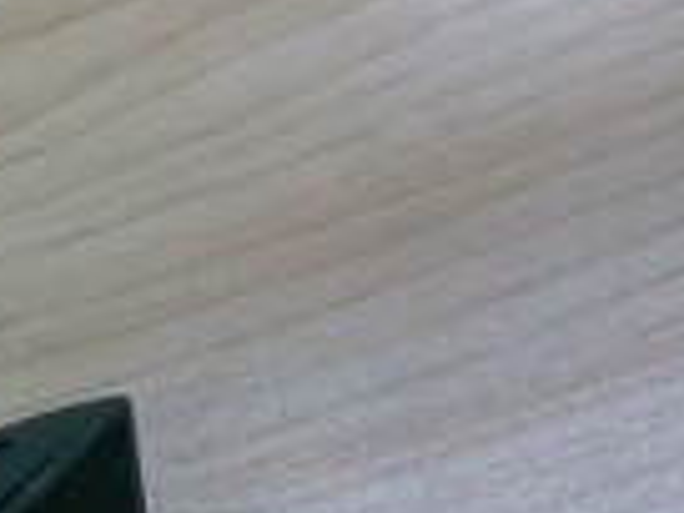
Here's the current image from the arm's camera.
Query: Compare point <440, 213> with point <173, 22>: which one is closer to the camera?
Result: point <440, 213>
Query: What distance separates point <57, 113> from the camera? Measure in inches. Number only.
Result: 6.0
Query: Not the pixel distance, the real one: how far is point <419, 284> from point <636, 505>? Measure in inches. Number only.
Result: 1.4
